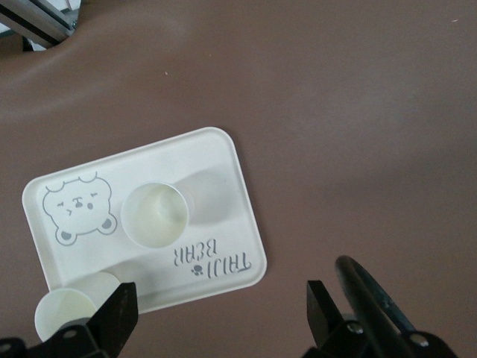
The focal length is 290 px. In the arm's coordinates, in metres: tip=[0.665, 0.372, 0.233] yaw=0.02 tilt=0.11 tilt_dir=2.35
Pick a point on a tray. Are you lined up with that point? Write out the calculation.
Tray: pixel (218, 257)
Going straight down, the gripper lands at: (244, 218)
Error right in the image ~ -0.037 m
Error up in the image ~ -0.055 m
Image right, in the arm's axes = (cos(yaw), sin(yaw)) = (cos(0.02), sin(0.02)) = (1.000, 0.020)
Image up, in the arm's axes = (-sin(yaw), cos(yaw)) = (-0.020, 1.000)
Move = error right * image right + error up * image up = -0.037 * (1.000, 0.020) + (-0.055) * (-0.020, 1.000) = (-0.036, -0.056) m
Target = tip + move = (0.665, 0.372) + (-0.036, -0.056) = (0.629, 0.316) m
Length of the move = sqrt((-0.036)**2 + (-0.056)**2) = 0.067 m
Lined up (within 0.02 m)? 0.067 >= 0.02, so no
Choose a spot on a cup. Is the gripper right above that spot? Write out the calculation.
Cup: pixel (75, 302)
Going straight down, the gripper lands at: (244, 218)
Error right in the image ~ -0.207 m
Error up in the image ~ -0.096 m
Image right, in the arm's axes = (cos(yaw), sin(yaw)) = (cos(0.02), sin(0.02)) = (1.000, 0.020)
Image up, in the arm's axes = (-sin(yaw), cos(yaw)) = (-0.020, 1.000)
Move = error right * image right + error up * image up = -0.207 * (1.000, 0.020) + (-0.096) * (-0.020, 1.000) = (-0.205, -0.100) m
Target = tip + move = (0.665, 0.372) + (-0.205, -0.100) = (0.460, 0.272) m
Length of the move = sqrt((-0.205)**2 + (-0.100)**2) = 0.228 m
Lined up (within 0.02 m)? 0.228 >= 0.02, so no
